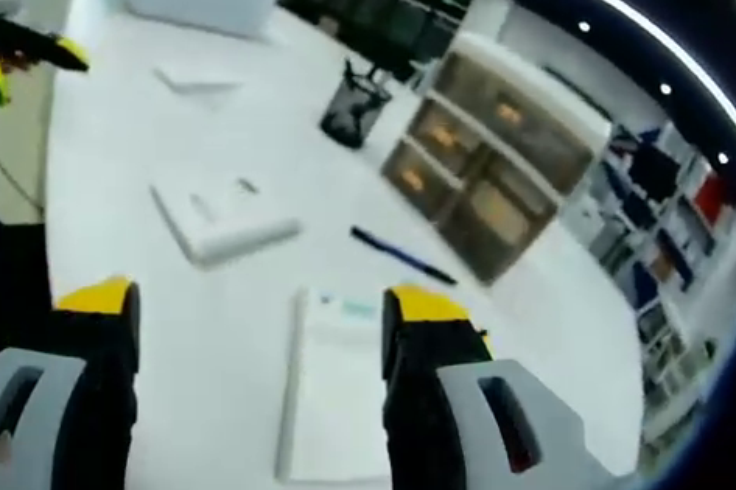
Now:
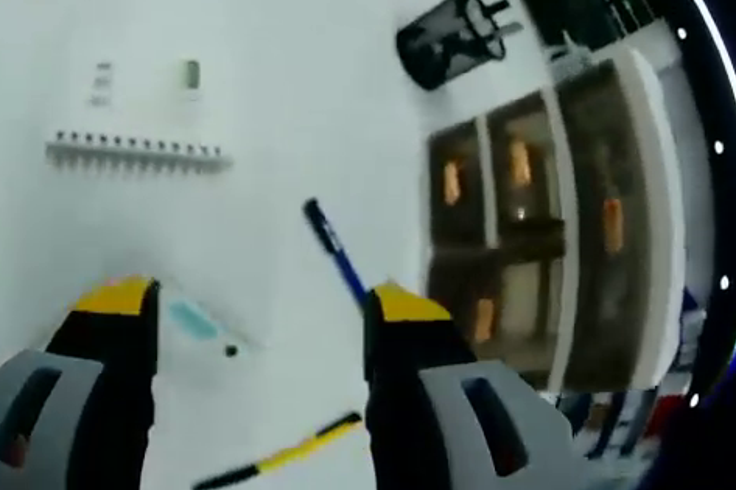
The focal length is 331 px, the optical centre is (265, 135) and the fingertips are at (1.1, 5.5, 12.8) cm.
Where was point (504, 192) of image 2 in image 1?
[445, 156]
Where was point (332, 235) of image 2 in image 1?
[377, 239]
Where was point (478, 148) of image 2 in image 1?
[414, 150]
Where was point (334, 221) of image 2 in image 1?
[371, 234]
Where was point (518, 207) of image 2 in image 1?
[458, 157]
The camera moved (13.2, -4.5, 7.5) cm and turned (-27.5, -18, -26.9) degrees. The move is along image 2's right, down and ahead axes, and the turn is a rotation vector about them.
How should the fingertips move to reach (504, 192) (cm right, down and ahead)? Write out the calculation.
Same point in image 1: (445, 156)
Lens distortion: too large to triangulate
Depth ≈ 19.9 cm
Right of the camera ≈ 18.1 cm
Down from the camera ≈ 4.3 cm
From the fingertips = (right, down, depth) - fingertips = (18.1, 4.3, 19.9) - (1.1, 5.5, 12.8) = (17.0, -1.2, 7.1) cm
Between the fingers? no
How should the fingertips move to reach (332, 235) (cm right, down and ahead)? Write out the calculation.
Same point in image 1: (377, 239)
Lens distortion: small
Without the rotation = (377, 239) rotated by (27.5, 18, 26.9) degrees = (465, 152)
Disparity in x = 465 - 332 = 133 px
Pixels from centre = 465 - 265 = 200 px
Depth = (focal length * move right - pixels from centre * move ahead) / disparity = (331 * 13.2 - 200 * 7.5) / 133 = (4369.2 - 1500) / 133 = 2869.2 / 133 = 21.6 cm
Right of the camera ≈ 4.6 cm
Down from the camera ≈ 6.8 cm
From the fingertips = (right, down, depth) - fingertips = (4.6, 6.8, 21.6) - (1.1, 5.5, 12.8) = (3.5, 1.3, 8.8) cm
Between the fingers? no
